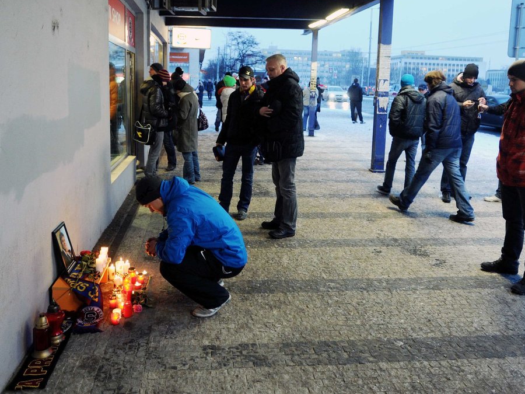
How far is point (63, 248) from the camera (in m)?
4.03
